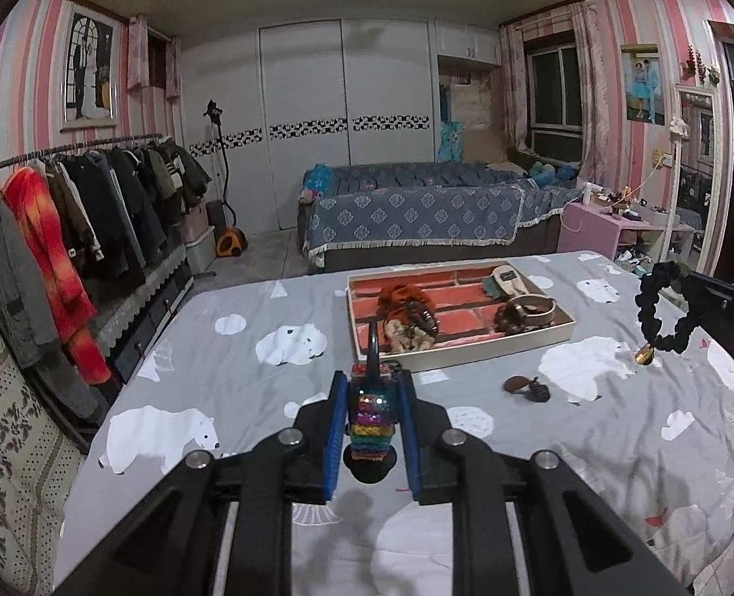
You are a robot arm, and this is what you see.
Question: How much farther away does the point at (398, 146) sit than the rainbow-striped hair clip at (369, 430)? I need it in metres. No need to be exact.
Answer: About 3.2 meters.

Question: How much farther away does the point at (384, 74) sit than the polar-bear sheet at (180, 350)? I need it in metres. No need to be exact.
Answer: About 2.4 meters.

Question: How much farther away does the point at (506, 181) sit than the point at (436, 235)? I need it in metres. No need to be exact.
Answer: About 0.8 meters.

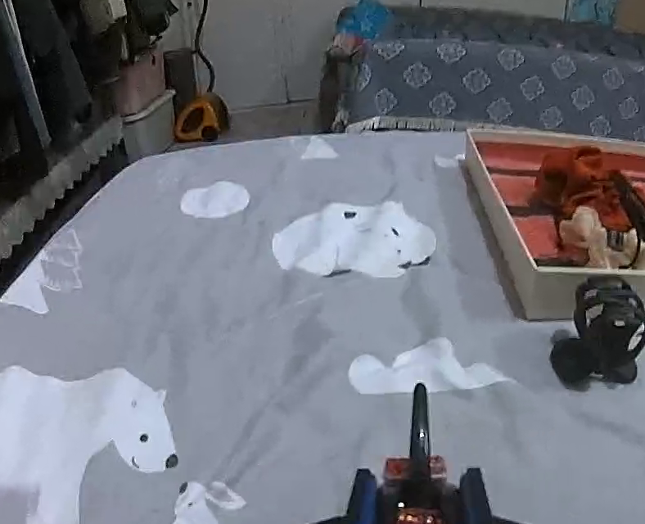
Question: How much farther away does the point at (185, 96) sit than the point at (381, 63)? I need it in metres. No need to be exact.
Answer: About 1.6 meters.

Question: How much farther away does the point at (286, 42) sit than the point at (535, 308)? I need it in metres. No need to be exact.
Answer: About 3.0 meters.

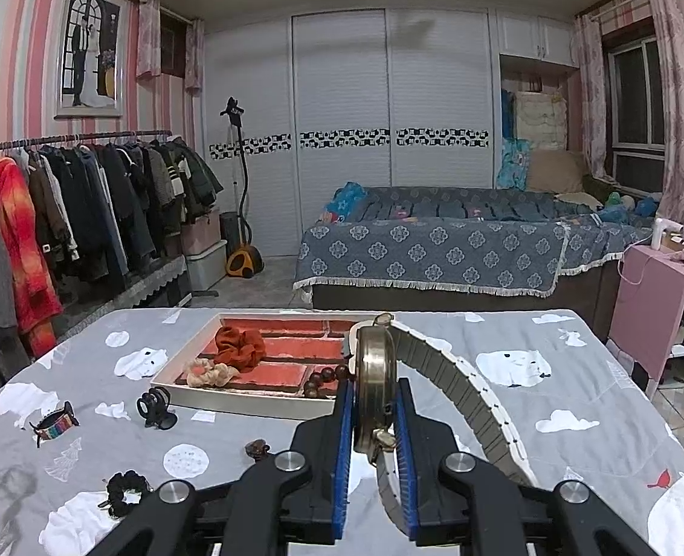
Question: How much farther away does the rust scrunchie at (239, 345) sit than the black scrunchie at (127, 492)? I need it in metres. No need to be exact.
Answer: About 0.3 meters.

